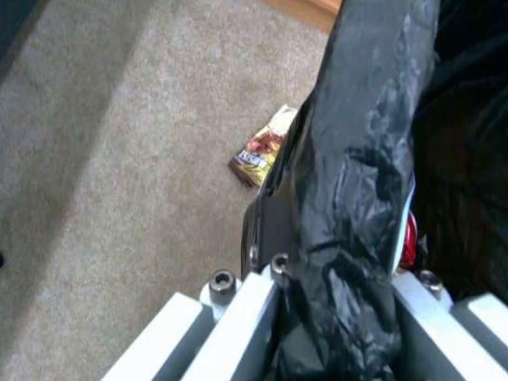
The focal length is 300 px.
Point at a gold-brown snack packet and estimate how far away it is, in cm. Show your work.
Position in the image: (262, 149)
Edge pixels: (241, 180), (283, 105)
Size in pixels = √((283 − 241)² + (180 − 105)²) = 86 px
Real size ≈ 16.6 cm
Depth = focal length × real size / size in pixels = 300 × 16.6 / 86 = 57.9 cm
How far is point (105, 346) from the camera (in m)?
0.426
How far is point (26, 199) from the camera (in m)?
0.452
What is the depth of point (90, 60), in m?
0.555
